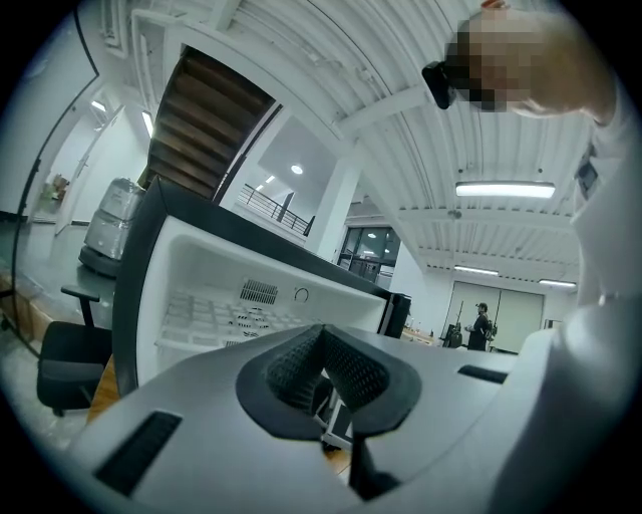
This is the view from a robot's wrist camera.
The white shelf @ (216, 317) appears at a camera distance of 0.201 metres.
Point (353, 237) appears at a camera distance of 5.428 metres.
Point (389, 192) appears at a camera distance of 2.265 metres.
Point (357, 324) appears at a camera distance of 0.328 metres.
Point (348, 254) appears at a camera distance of 5.502 metres.
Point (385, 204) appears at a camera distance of 2.278 metres.
